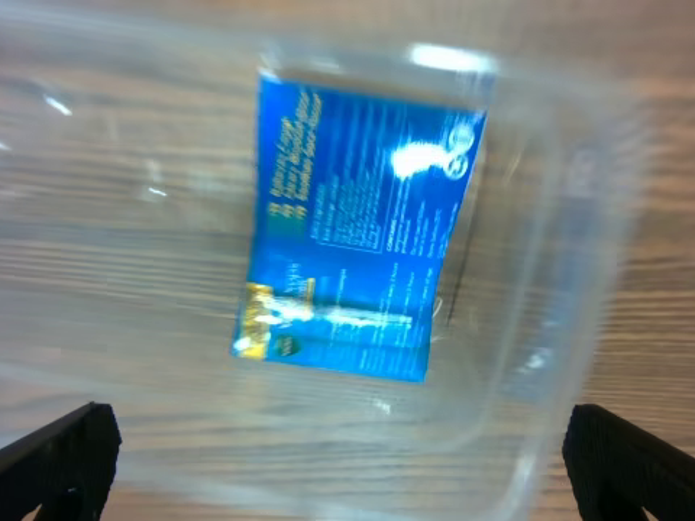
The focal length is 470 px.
- Please verify whether the lens is less than 100 mm from the spot at (647,449). Yes or no?
- Yes.
- What distance is there between the spot at (647,449) and the spot at (280,68)? Report lengths in millimetres. No need to be exact.
- Roughly 185 mm.
- I want to know how far the spot at (466,170) is from the camera. Report lengths in millimetres. No need to be exact.
- Roughly 172 mm.
- How far is the spot at (524,280) from where the picture was taken? Report lengths in millimetres. No need to be exact.
- Roughly 219 mm.
- Does the camera see the spot at (356,436) from a shorter distance than the spot at (617,495)? Yes or no?
- No.
